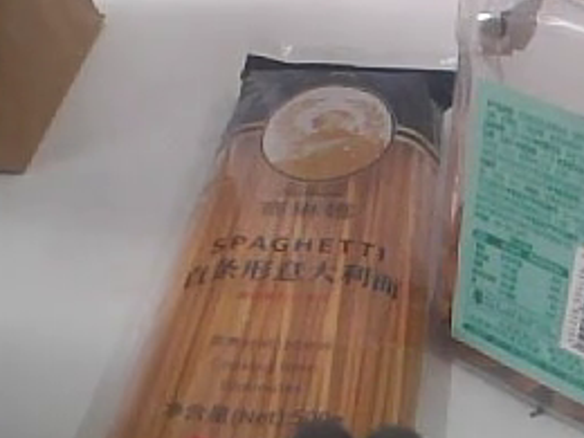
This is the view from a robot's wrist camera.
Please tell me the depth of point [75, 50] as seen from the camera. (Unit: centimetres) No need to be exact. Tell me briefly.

53 centimetres, roughly.

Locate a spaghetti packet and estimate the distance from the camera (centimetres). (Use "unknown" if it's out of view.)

[261, 373], 33 centimetres

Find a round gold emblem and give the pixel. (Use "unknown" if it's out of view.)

[326, 133]

